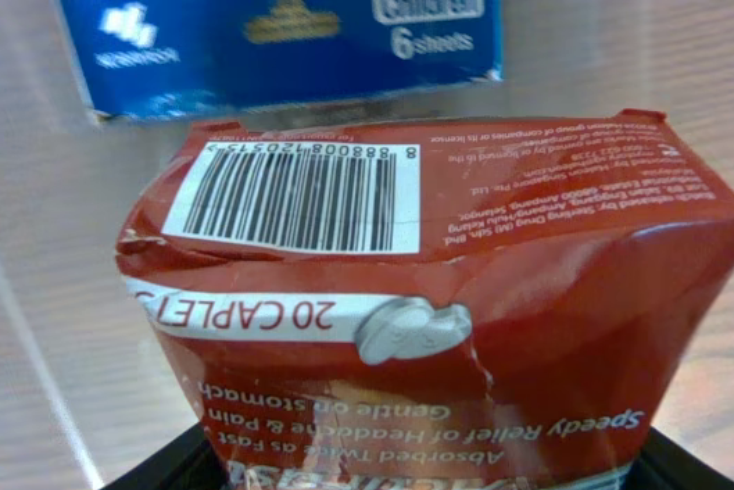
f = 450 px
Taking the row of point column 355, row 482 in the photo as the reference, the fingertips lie above it.
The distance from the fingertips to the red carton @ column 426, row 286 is 53 mm.
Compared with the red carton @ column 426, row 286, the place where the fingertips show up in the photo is lower.
